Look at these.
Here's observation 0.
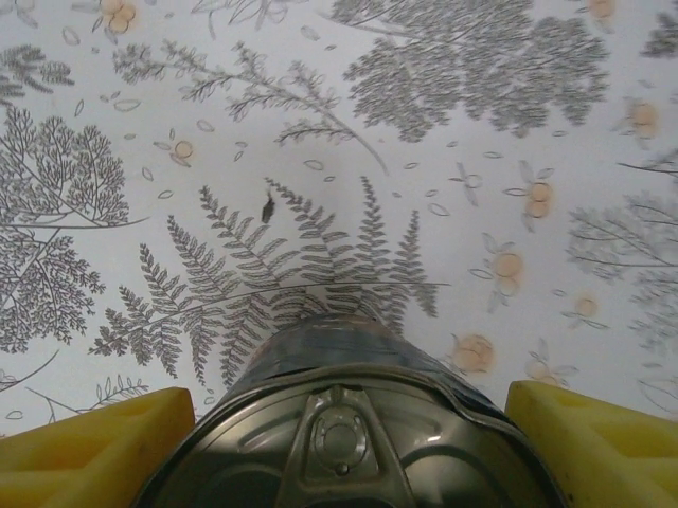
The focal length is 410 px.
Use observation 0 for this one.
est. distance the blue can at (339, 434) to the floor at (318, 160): 5.6 in
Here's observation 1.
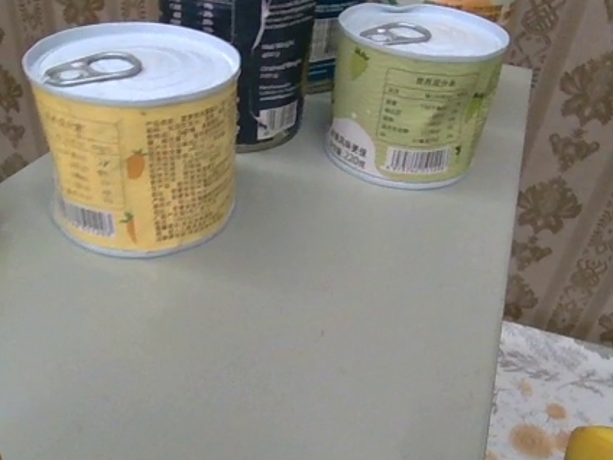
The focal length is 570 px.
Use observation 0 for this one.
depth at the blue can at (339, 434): 2.6 in
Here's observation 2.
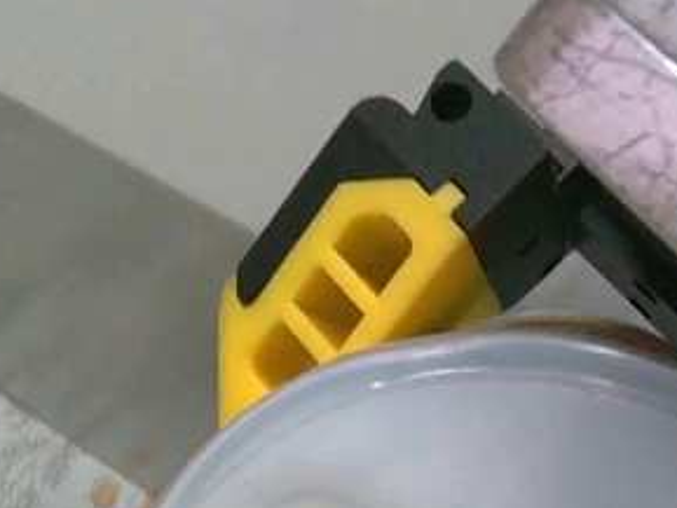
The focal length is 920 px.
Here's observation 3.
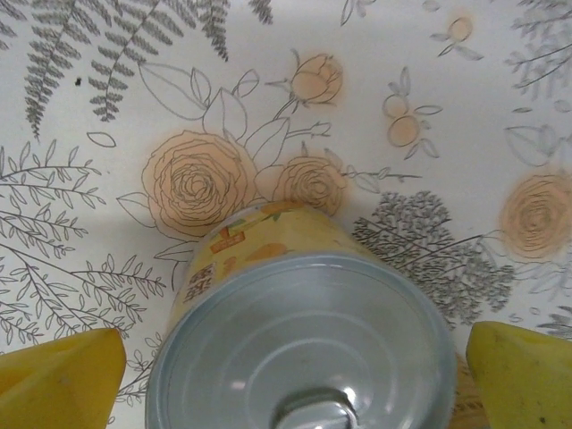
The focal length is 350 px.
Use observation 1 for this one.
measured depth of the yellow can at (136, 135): 7.1 in
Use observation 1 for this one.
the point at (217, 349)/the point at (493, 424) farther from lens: the point at (493, 424)
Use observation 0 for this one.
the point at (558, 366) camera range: 7.6 in
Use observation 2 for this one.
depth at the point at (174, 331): 13.0 in
